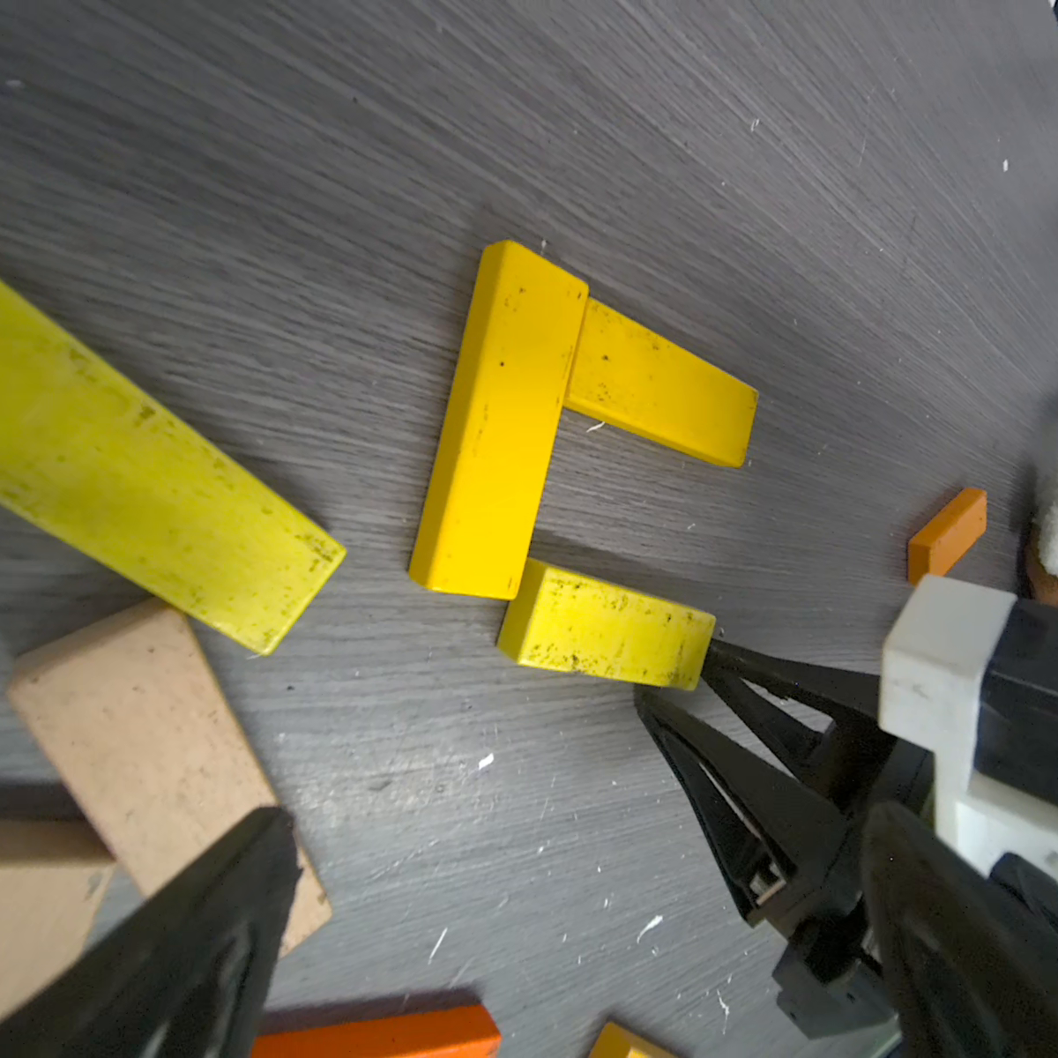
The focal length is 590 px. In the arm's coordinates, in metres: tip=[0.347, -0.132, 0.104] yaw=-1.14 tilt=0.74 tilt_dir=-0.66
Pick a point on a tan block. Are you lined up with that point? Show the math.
Tan block: pixel (142, 733)
Going straight down, the gripper lands at: (365, 667)
Error right in the picture ≈ -0.051 m
Error up in the picture ≈ 0.004 m
Picture right, in the arm's axes = (cos(yaw), sin(yaw)) = (cos(-1.14), sin(-1.14)) = (0.418, -0.909)
Picture up, in the arm's axes = (-sin(yaw), cos(yaw)) = (0.909, 0.418)
Move = error right × picture right + error up × picture up = -0.051 × (0.418, -0.909) + 0.004 × (0.909, 0.418) = (-0.018, 0.048) m
Goal = tip + move = (0.347, -0.132) + (-0.018, 0.048) = (0.329, -0.084) m
Distance to move = √((-0.018)² + 0.048²) = 0.051 m
Lined up (within 0.02 m)? 0.051 ≥ 0.02, so no
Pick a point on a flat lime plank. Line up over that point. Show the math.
Flat lime plank: pixel (41, 431)
Going straight down, the gripper lands at: (365, 667)
Error right in the picture ≈ -0.060 m
Error up in the picture ≈ 0.062 m
Picture right, in the arm's axes = (cos(yaw), sin(yaw)) = (cos(-1.14), sin(-1.14)) = (0.418, -0.909)
Picture up, in the arm's axes = (-sin(yaw), cos(yaw)) = (0.909, 0.418)
Move = error right × picture right + error up × picture up = -0.060 × (0.418, -0.909) + 0.062 × (0.909, 0.418) = (0.031, 0.080) m
Goal = tip + move = (0.347, -0.132) + (0.031, 0.080) = (0.378, -0.052) m
Distance to move = √(0.031² + 0.080²) = 0.086 m
Lined up already (within 0.02 m)? 0.086 ≥ 0.02, so no
